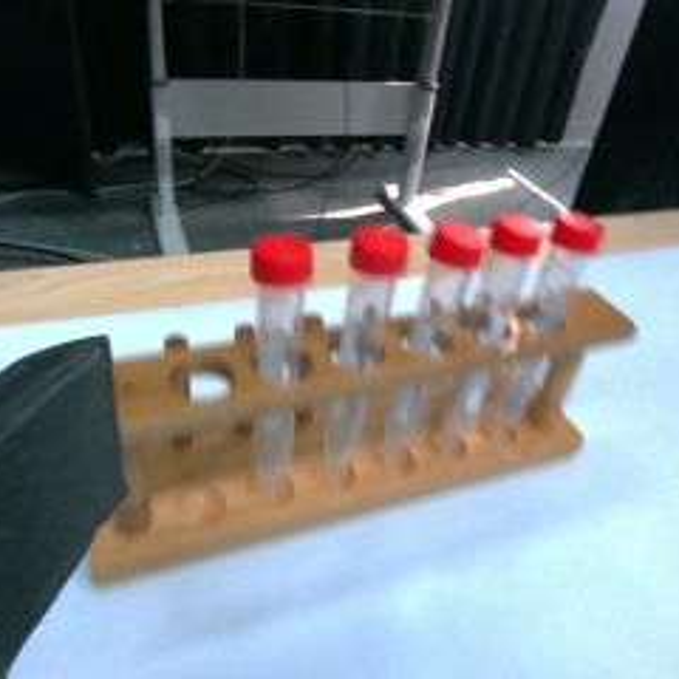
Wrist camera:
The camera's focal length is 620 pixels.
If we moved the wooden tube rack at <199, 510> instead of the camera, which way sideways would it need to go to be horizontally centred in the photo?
right
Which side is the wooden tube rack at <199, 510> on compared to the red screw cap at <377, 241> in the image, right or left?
left
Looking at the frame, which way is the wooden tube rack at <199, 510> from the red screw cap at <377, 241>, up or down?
down
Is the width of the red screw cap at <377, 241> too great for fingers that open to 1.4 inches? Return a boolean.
false
